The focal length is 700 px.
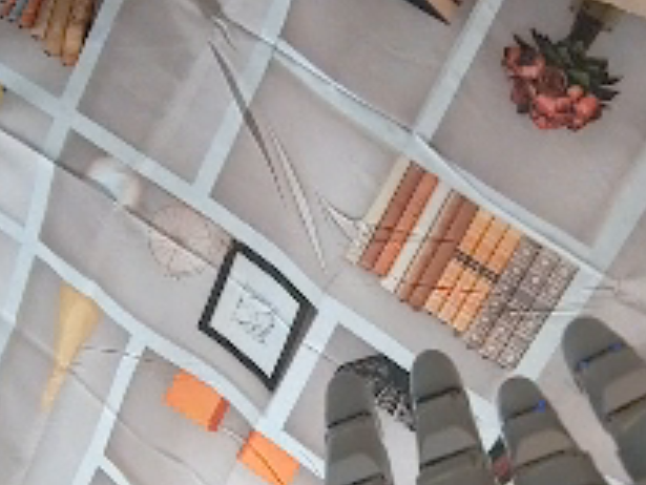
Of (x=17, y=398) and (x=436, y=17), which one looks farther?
(x=17, y=398)

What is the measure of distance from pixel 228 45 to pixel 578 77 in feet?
1.05

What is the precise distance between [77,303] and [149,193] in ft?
0.47

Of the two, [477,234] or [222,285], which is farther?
[222,285]

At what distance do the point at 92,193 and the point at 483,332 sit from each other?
1.333ft

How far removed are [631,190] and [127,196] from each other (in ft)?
1.55

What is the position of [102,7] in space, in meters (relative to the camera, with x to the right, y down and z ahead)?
(-0.209, -0.201, 0.717)

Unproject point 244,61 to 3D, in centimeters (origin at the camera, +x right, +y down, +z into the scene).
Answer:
(-7.3, -15.3, 69.6)

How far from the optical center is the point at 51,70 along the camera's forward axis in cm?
72.7

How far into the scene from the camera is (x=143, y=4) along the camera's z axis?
70.9 centimetres

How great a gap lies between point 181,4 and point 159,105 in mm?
87

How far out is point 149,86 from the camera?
27.96 inches

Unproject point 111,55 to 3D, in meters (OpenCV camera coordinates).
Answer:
(-0.201, -0.161, 0.714)

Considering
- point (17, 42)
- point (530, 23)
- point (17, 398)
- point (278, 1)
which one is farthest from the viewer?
point (17, 398)

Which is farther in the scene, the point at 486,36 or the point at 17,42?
the point at 17,42

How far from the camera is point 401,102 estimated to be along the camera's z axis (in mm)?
645

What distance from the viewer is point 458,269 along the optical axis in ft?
2.10

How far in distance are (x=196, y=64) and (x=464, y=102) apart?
257 millimetres

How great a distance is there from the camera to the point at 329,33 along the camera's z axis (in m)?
0.66

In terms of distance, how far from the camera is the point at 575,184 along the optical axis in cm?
60.9

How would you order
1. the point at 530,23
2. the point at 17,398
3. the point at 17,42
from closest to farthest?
the point at 530,23 < the point at 17,42 < the point at 17,398

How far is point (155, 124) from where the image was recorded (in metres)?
0.71

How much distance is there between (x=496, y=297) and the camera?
2.072 feet
